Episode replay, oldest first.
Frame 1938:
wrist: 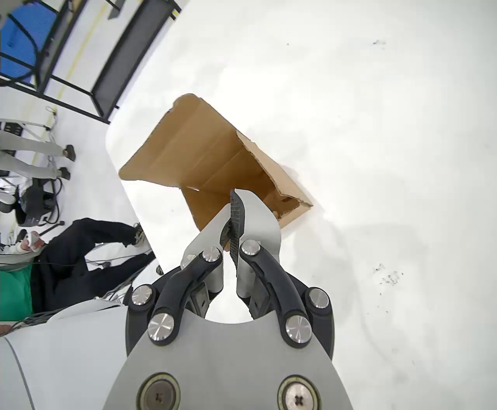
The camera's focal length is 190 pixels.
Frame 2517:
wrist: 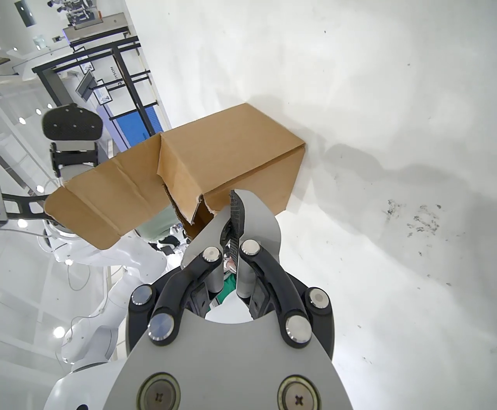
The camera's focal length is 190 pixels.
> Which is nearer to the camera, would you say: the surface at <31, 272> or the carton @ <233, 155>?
the carton @ <233, 155>
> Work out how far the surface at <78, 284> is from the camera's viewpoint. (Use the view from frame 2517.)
407.1 centimeters
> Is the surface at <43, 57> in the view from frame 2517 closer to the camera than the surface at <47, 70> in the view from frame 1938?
no
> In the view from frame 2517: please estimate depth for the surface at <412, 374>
12.6 centimeters
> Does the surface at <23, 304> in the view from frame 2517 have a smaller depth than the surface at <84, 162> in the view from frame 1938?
no
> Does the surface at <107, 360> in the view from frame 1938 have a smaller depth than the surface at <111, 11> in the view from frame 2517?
yes
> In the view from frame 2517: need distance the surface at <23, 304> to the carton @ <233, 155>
521.5 centimeters
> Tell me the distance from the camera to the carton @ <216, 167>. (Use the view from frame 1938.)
19.0 centimeters
